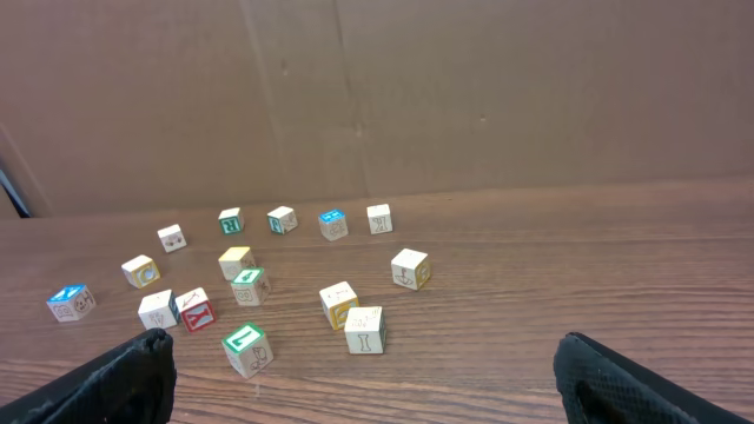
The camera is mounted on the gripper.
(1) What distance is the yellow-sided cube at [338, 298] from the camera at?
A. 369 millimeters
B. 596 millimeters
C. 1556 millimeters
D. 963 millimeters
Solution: A. 369 millimeters
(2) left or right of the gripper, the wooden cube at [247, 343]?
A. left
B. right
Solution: A. left
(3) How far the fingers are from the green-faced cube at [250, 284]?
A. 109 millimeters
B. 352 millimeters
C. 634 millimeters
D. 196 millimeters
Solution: B. 352 millimeters
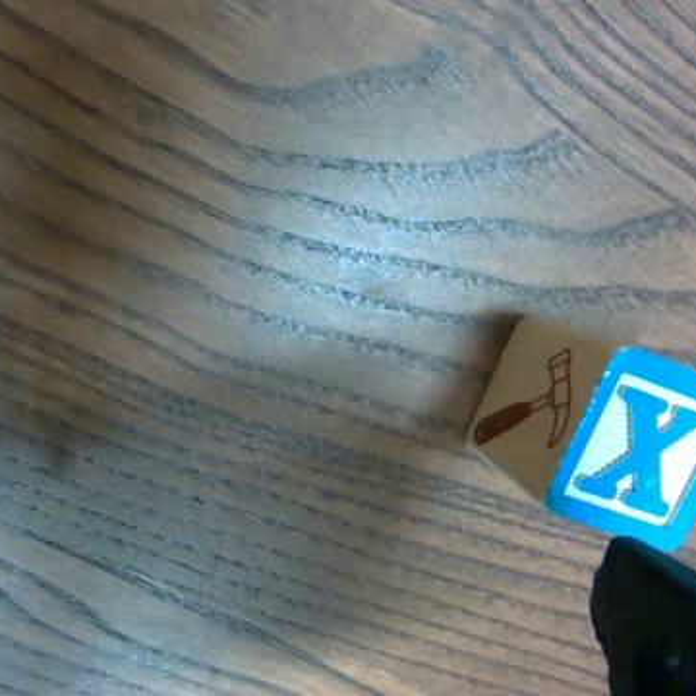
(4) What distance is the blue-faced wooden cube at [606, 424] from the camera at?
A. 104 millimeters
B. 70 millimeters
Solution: A. 104 millimeters
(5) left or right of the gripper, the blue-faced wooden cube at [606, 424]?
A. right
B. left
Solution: A. right
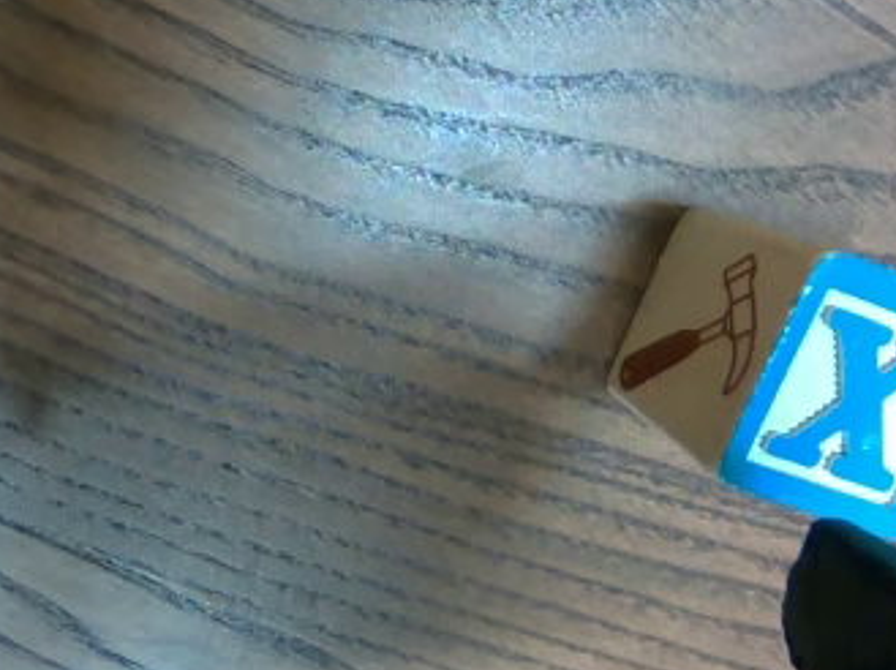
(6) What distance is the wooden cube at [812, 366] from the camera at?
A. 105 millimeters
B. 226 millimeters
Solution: A. 105 millimeters
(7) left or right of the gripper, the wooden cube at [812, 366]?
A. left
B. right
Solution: B. right
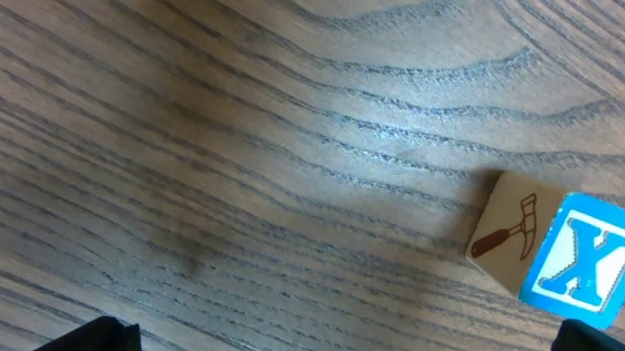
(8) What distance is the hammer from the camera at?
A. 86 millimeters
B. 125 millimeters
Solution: B. 125 millimeters
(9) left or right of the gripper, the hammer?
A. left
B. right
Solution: B. right
